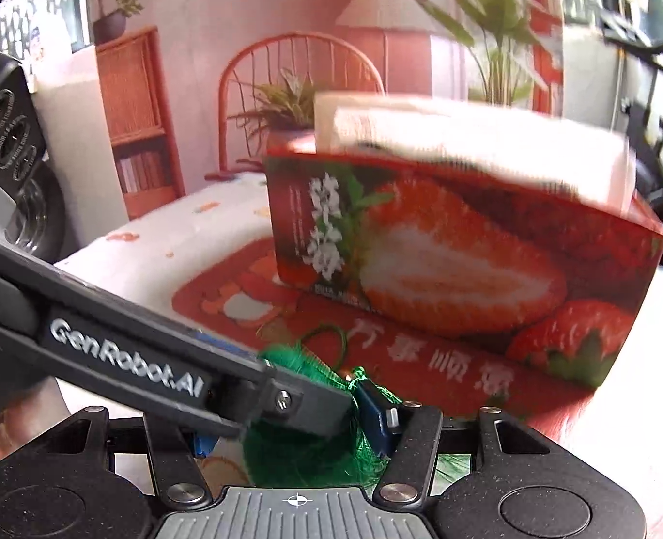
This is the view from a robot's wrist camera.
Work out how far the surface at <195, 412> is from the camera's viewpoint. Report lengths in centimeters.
roughly 7.7cm
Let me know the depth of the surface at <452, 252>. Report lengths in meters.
roughly 0.242m
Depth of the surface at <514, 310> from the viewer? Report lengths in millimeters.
roughly 232mm
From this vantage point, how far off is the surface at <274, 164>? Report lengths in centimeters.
roughly 29.4cm
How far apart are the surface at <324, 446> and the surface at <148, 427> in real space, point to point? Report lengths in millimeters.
roughly 69mm
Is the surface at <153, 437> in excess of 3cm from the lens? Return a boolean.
true
